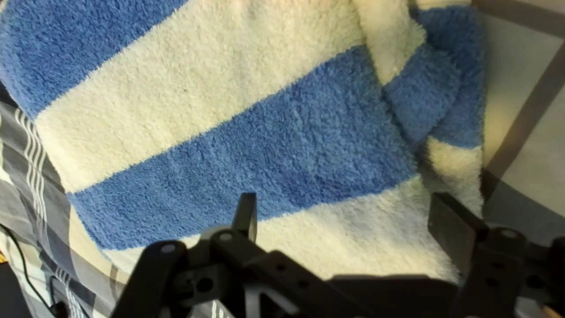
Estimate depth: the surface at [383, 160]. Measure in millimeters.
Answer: 157
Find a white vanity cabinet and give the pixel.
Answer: Not visible
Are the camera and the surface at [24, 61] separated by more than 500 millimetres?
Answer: No
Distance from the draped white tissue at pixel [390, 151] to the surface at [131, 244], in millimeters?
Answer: No draped white tissue in this image
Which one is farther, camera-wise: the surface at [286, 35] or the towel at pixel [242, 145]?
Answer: towel at pixel [242, 145]
